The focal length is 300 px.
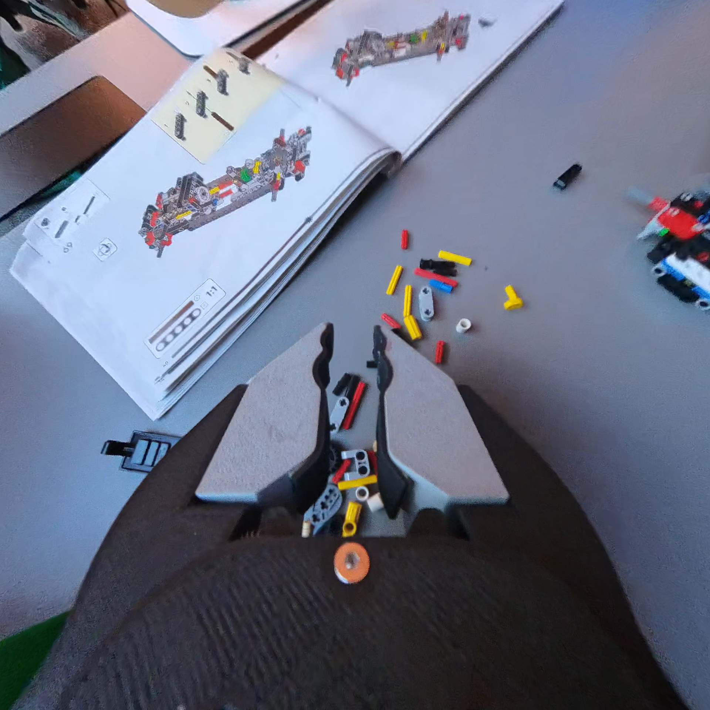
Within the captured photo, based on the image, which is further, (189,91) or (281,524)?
(189,91)

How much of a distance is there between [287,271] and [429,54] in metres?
0.260

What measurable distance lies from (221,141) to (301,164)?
0.252 ft

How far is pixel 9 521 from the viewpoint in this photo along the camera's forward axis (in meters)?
0.183

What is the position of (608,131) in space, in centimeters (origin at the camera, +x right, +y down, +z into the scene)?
(20.9, -18.5, 24.6)

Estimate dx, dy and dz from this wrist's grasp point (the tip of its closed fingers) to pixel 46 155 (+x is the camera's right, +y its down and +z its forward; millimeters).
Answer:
(-287, -170, 125)

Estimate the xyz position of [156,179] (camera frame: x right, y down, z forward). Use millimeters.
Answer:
(-164, -145, 246)

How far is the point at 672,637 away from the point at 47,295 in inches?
17.44

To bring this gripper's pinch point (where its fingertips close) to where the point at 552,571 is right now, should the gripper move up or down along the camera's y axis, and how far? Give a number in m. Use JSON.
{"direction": "down", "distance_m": 0.053}

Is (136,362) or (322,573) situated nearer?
(322,573)

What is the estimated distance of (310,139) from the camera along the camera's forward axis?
23.7cm

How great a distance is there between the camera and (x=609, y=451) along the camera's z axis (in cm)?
17.5

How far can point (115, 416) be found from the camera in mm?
199

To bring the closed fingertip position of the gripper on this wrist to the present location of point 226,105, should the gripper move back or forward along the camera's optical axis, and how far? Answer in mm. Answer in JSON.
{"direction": "forward", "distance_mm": 99}

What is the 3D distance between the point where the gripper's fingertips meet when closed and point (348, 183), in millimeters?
125

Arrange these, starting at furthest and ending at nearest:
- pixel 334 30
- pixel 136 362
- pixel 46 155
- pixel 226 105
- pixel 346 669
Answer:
pixel 334 30 → pixel 46 155 → pixel 226 105 → pixel 136 362 → pixel 346 669

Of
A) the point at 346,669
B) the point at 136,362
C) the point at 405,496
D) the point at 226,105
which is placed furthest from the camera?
the point at 226,105

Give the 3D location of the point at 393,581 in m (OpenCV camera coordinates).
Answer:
(0.006, 0.036, 0.048)

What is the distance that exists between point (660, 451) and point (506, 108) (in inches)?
11.35

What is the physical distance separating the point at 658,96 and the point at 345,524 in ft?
1.372

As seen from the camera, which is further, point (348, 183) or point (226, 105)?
point (226, 105)

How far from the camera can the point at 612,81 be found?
26.1cm

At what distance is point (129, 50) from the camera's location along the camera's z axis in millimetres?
317

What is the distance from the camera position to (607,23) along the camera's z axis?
284 mm

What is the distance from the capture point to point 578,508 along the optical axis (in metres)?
0.062

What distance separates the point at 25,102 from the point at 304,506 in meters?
0.489

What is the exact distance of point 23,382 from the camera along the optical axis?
0.210 metres
